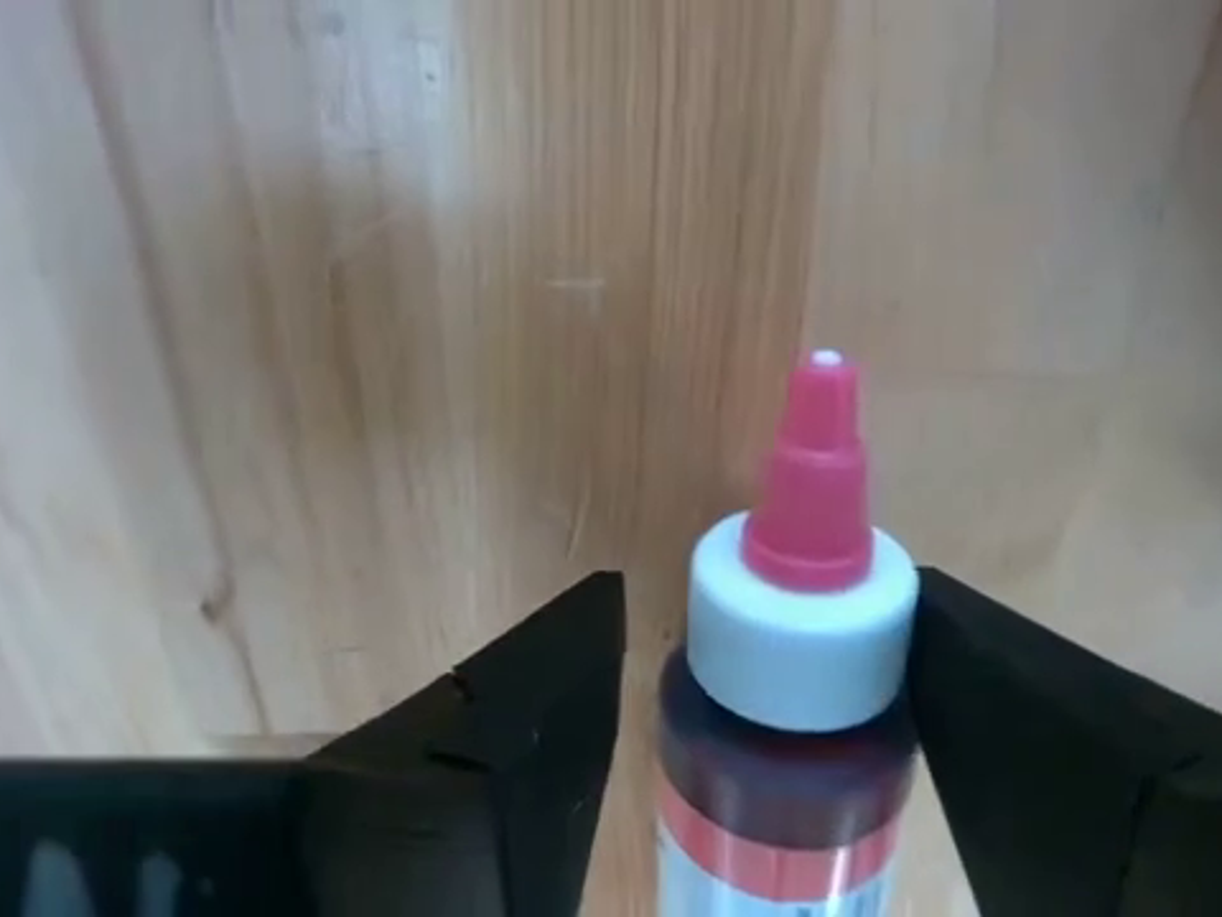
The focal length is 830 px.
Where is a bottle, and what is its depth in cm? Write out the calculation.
Pixel: (785, 724)
Opposite edges: (689, 633), (910, 636)
Size in pixels = √((910 − 689)² + (636 − 633)²) = 221 px
Actual size ≈ 2.6 cm
Distance = focal length × actual size ÷ size in pixels = 830 × 2.6 ÷ 221 = 9.8 cm
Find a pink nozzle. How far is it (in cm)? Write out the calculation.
Pixel: (808, 536)
Opposite edges: (807, 362), (807, 589)
Size in pixels = 589 − 362 = 227 px
Actual size ≈ 2.5 cm
Distance = focal length × actual size ÷ size in pixels = 830 × 2.5 ÷ 227 = 9.1 cm
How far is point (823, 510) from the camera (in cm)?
9.0
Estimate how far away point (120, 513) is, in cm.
10.5
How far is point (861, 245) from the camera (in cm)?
9.9
